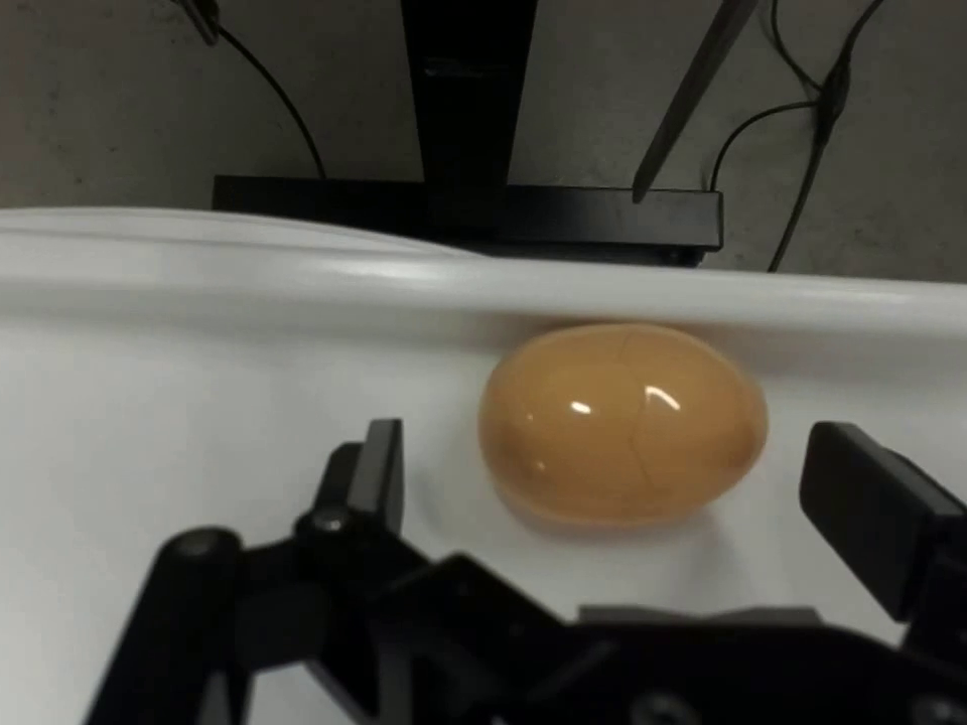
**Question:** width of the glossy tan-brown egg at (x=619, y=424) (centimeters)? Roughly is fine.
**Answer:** 7 centimeters

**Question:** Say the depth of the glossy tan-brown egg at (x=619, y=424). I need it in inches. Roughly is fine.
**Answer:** 7 inches

